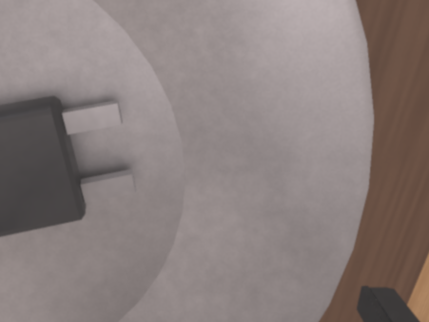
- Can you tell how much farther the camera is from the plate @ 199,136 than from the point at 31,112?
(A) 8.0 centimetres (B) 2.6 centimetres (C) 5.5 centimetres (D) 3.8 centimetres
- (B)
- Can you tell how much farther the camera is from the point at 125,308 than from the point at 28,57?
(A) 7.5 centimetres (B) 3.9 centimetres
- (B)
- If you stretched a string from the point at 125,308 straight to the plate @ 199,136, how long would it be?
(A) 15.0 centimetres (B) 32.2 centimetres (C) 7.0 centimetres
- (C)
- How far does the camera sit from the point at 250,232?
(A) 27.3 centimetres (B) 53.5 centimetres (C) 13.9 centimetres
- (C)
